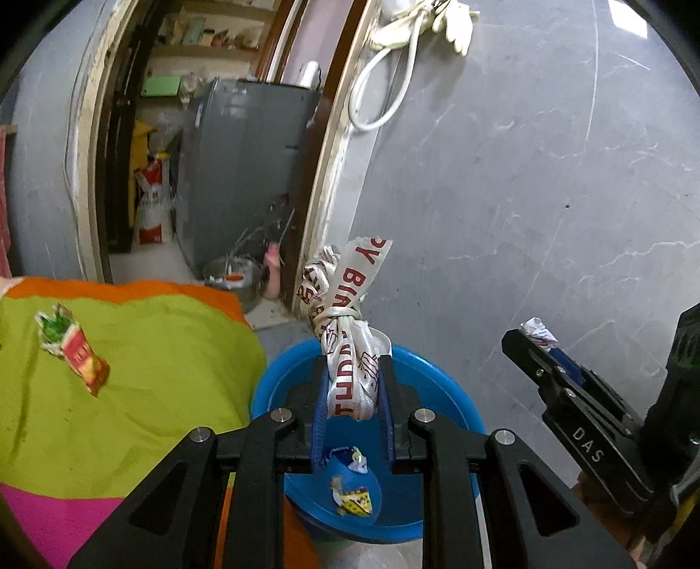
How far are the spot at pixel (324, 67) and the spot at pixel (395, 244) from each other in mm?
935

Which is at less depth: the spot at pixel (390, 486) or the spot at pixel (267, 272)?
spot at pixel (390, 486)

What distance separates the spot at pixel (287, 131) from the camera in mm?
931

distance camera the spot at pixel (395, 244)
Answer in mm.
772

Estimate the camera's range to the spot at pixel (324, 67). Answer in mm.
894

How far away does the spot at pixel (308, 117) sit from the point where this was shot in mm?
943

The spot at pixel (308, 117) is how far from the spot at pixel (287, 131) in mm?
115

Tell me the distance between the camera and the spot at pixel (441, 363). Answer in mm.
701

